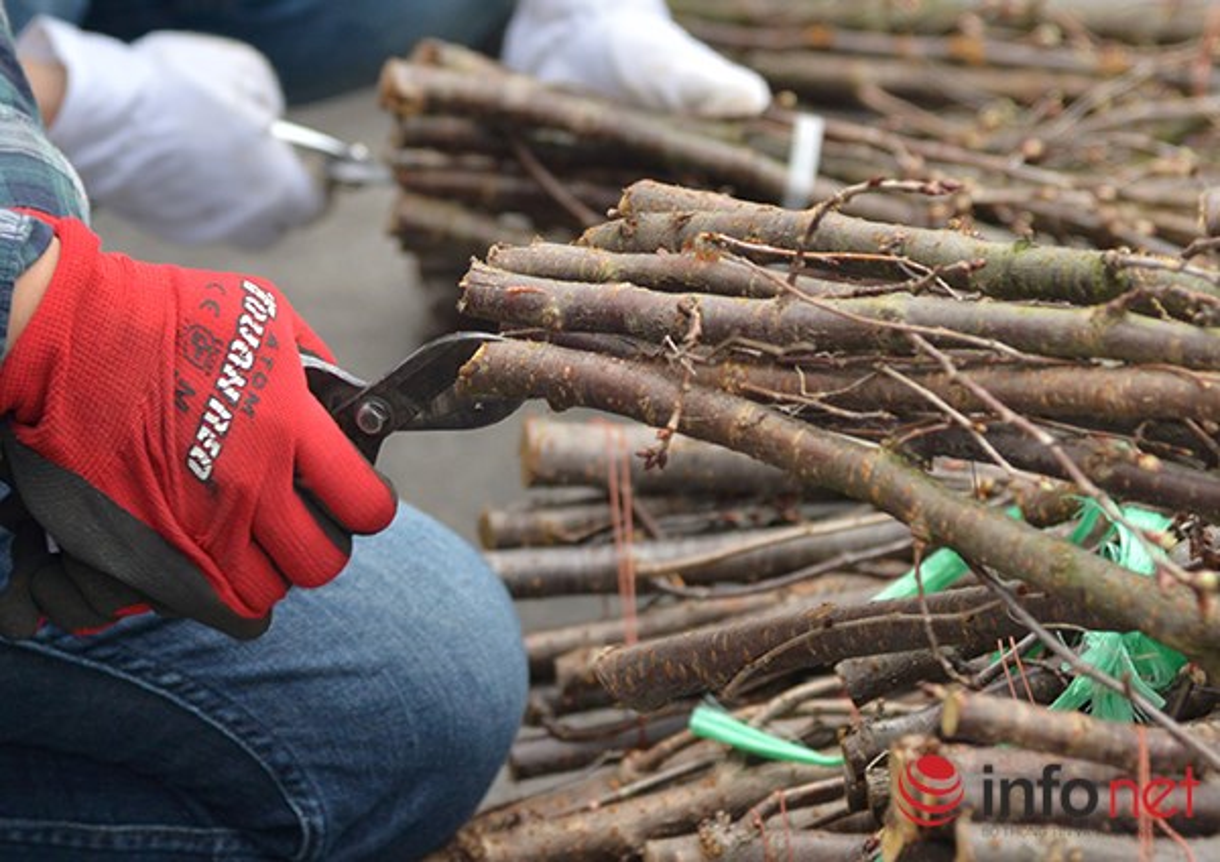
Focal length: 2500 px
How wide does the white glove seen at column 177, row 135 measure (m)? 0.105 m
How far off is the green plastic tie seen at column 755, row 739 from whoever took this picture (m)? 0.861 m
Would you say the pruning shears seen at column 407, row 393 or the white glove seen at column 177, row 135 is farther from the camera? the white glove
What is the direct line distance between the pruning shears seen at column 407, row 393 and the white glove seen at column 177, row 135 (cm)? 57.0 cm
